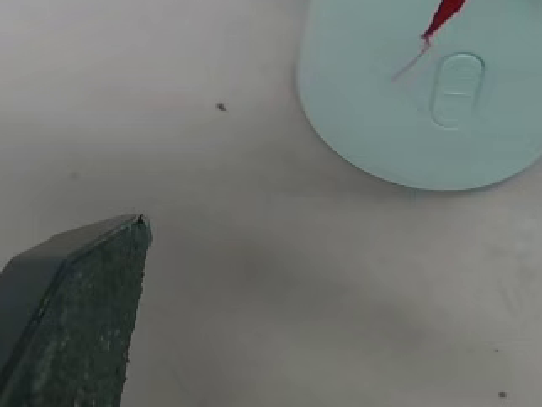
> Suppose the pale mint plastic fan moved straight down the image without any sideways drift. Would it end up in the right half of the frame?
yes
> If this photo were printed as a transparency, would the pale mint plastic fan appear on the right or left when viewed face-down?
left
